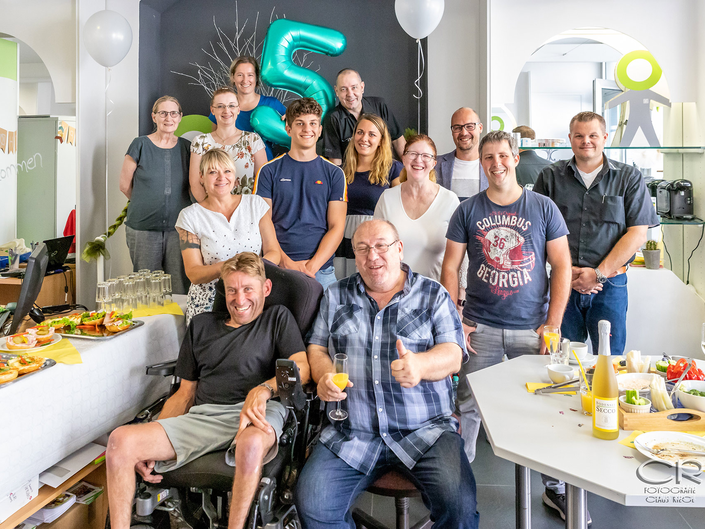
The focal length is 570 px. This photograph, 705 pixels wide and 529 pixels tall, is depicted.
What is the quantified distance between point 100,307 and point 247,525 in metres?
1.36

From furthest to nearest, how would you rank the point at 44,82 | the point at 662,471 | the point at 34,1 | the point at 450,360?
the point at 44,82 → the point at 34,1 → the point at 450,360 → the point at 662,471

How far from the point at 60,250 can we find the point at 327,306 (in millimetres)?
2947

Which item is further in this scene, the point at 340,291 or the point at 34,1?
the point at 34,1

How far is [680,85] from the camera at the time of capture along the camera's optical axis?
12.3 ft

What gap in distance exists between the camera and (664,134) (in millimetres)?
3838

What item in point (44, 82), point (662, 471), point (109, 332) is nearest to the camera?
point (662, 471)

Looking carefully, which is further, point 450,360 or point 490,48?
point 490,48

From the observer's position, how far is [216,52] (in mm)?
4737

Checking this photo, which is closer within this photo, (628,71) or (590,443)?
(590,443)

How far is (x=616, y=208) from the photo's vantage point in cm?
278

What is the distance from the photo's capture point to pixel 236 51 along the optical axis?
4733 mm

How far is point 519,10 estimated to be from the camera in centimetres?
391

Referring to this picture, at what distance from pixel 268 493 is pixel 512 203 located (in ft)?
5.14

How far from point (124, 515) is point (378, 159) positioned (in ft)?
7.01

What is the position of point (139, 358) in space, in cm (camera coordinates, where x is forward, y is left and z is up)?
(251, 94, -41)

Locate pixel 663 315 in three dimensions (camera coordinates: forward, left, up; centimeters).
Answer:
(370, -201, -33)

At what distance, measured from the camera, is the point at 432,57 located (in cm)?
427

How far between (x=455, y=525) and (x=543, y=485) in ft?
3.73

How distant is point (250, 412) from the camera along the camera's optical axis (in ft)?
6.23

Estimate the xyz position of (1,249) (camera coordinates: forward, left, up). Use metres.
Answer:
(4.71, 2.90, 0.12)

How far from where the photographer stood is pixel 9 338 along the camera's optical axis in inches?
87.5

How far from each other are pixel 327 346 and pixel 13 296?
3.36 metres
